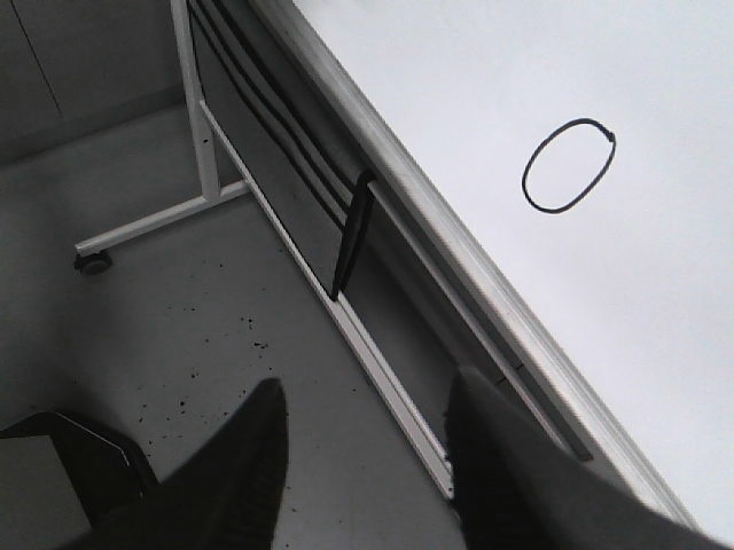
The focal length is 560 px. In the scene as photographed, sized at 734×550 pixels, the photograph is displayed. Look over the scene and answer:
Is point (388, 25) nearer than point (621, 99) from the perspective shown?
No

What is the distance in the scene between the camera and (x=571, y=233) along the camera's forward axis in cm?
33.0

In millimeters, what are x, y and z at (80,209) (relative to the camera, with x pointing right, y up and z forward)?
(-646, 120, 1257)

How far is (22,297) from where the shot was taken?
1147 mm

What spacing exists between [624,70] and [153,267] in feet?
3.614

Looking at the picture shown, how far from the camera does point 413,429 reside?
0.716 metres

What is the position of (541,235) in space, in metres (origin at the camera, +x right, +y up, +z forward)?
(0.103, 0.017, 0.341)

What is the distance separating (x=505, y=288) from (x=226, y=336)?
90.4 cm

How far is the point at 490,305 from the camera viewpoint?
363 millimetres

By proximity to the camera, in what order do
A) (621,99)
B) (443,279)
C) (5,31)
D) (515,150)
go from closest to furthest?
(621,99), (515,150), (443,279), (5,31)

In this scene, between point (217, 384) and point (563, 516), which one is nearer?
point (563, 516)

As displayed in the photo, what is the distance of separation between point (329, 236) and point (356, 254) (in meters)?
0.038

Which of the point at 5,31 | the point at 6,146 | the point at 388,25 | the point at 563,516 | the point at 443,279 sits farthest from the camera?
the point at 6,146

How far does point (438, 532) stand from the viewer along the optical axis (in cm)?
105.1

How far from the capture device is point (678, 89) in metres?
0.285

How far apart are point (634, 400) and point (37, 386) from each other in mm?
1096

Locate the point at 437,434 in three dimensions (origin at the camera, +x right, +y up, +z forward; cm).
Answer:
(8.1, -21.0, 68.8)

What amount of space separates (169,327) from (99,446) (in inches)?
11.52

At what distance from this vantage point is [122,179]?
51.46 inches

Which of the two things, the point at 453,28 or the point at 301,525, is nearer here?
the point at 453,28

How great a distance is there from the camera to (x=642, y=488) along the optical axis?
0.318 m

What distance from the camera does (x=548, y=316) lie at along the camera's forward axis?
0.344 m

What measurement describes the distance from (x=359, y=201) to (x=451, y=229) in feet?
0.623
